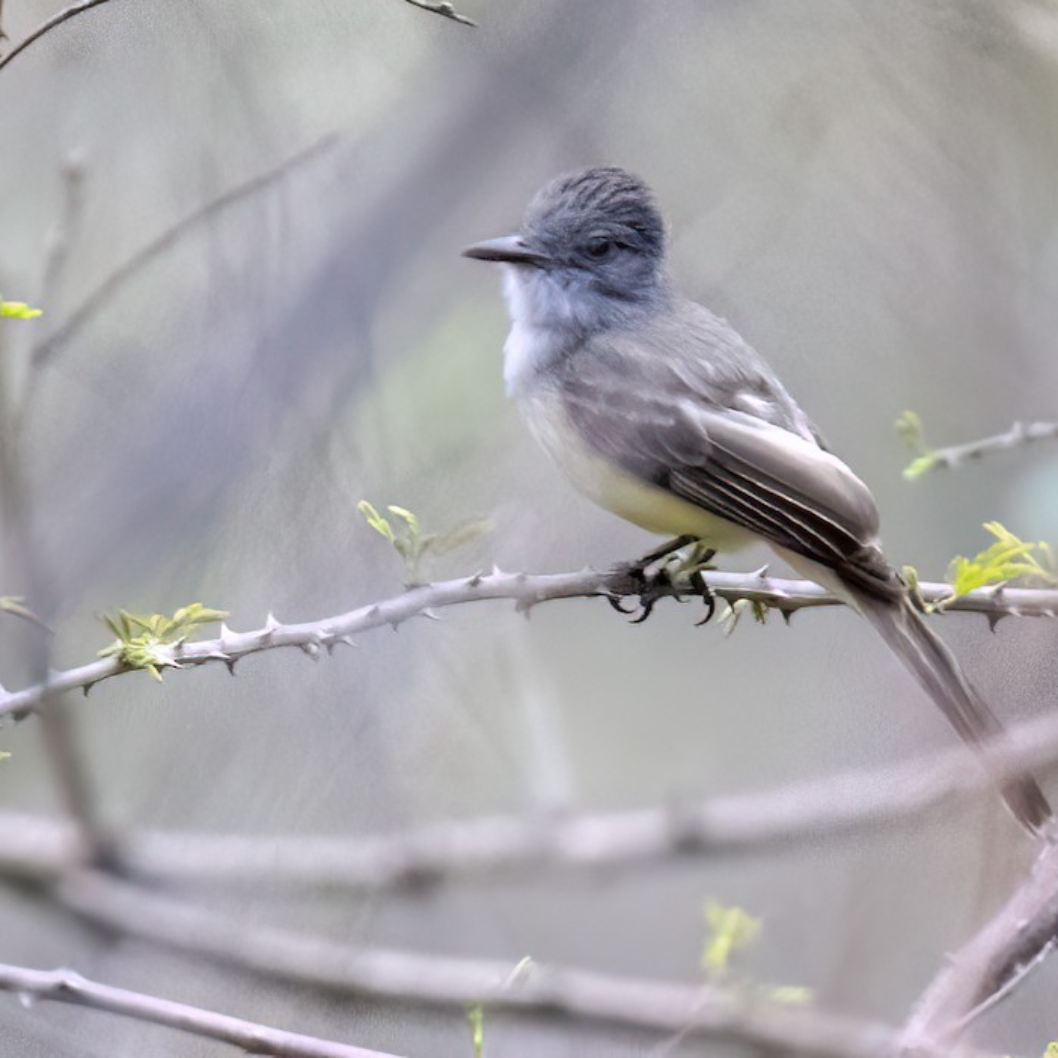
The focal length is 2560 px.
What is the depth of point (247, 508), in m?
0.516
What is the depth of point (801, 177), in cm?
57.1
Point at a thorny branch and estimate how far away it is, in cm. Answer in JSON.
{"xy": [434, 603], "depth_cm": 44.4}
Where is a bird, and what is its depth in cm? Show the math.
Pixel: (697, 422)
Opposite edges: (517, 232), (1049, 813)
Span in pixels = sqrt((1049 - 517)^2 + (813 - 232)^2) = 788 px
True span ≈ 17.4 cm
Depth = focal length * true span / span in pixels = 2560 * 17.4 / 788 = 56.5 cm
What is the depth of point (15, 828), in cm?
60.0
